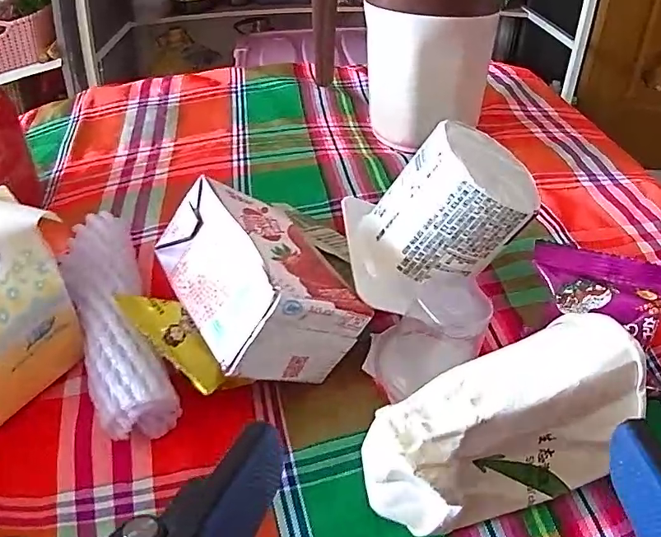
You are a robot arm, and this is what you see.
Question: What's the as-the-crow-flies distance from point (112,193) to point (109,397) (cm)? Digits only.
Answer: 17.0

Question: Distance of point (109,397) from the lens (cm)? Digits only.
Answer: 15.8

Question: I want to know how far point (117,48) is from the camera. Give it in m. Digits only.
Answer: 0.995

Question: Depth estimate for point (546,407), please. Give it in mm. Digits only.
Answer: 133

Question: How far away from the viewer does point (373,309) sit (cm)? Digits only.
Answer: 18.5

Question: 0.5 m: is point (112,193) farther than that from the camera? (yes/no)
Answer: No

